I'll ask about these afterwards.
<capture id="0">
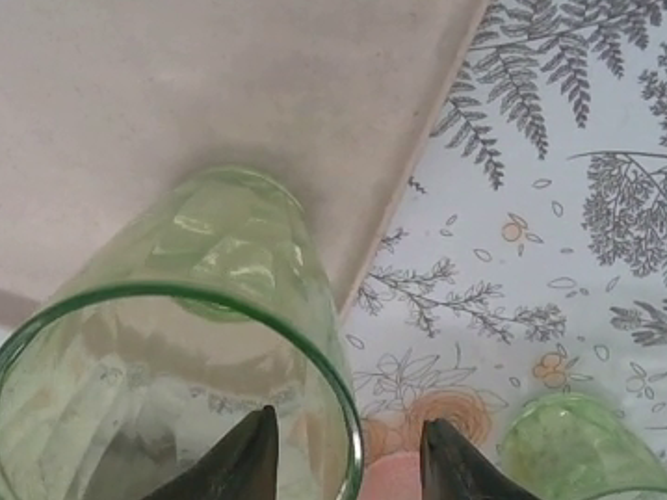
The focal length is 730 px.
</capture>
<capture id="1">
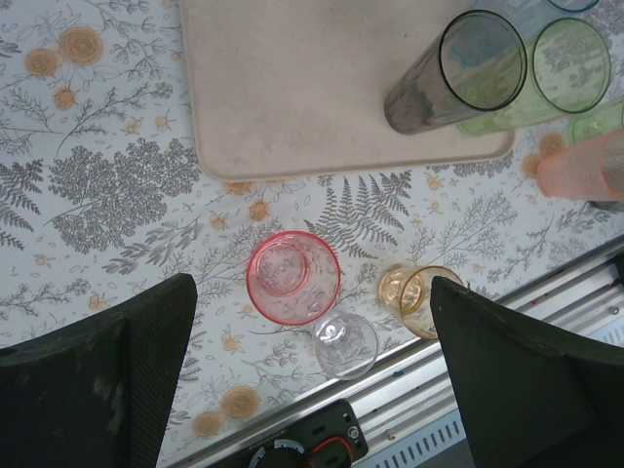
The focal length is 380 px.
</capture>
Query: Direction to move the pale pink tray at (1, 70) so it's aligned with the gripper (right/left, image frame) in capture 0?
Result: right
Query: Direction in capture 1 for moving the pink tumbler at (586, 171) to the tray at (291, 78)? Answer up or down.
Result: up
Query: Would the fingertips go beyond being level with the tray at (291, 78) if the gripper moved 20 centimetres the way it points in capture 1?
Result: no
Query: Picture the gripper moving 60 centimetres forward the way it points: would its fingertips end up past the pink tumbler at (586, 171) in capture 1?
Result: yes
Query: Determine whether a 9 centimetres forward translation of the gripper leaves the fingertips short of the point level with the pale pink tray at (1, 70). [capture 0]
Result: yes
